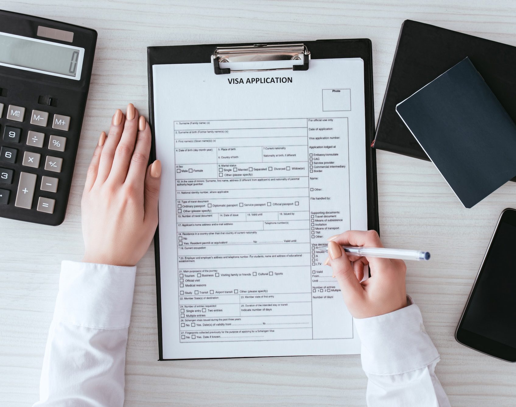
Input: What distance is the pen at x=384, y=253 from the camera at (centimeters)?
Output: 42.0 centimeters
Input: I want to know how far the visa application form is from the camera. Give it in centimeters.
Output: 52.1 centimeters
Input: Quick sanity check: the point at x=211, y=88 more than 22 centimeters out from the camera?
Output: yes
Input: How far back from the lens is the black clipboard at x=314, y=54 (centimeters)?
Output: 51.6 centimeters
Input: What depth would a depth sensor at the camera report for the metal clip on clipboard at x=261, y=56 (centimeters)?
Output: 50.9 centimeters
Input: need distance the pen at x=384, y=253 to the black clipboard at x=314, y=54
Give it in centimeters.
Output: 22.4 centimeters
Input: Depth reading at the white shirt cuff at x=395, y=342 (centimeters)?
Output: 48.7 centimeters
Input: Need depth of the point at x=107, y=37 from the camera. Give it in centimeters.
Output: 52.2 centimeters
